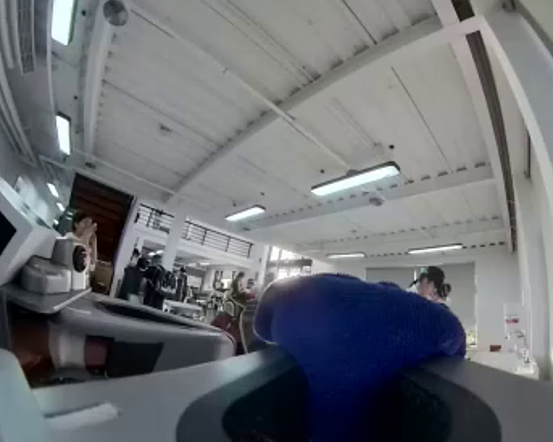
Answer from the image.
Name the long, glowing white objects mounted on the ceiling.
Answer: Ceiling light fixtures.
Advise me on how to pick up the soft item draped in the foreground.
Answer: Pinch a fold of the fabric near the top and lift it slowly so it doesn't snag on the surface beneath.
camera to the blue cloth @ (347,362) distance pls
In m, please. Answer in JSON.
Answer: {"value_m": 0.07}
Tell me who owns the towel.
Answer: I can't tell who owns the towel from the photo.
